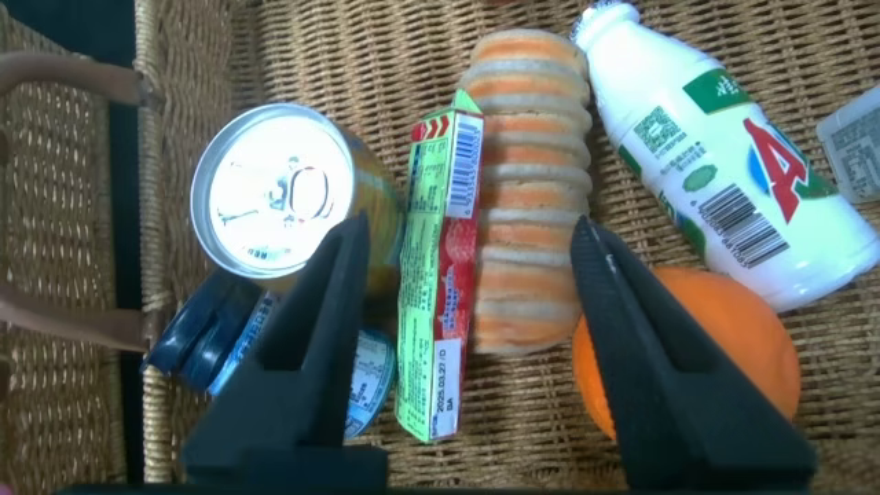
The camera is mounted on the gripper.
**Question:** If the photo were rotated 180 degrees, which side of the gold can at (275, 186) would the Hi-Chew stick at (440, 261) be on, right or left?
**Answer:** left

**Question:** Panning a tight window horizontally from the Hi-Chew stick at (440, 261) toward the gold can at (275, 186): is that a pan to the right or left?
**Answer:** left

